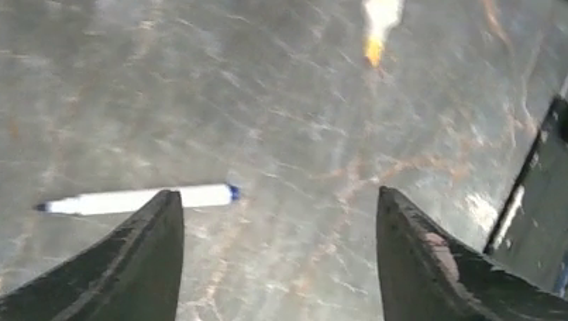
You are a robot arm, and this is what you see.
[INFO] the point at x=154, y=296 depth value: 11.6 cm
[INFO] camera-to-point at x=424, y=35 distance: 36.1 cm
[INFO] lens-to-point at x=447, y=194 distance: 35.7 cm
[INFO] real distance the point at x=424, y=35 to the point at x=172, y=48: 15.8 cm
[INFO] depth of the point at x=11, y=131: 24.9 cm
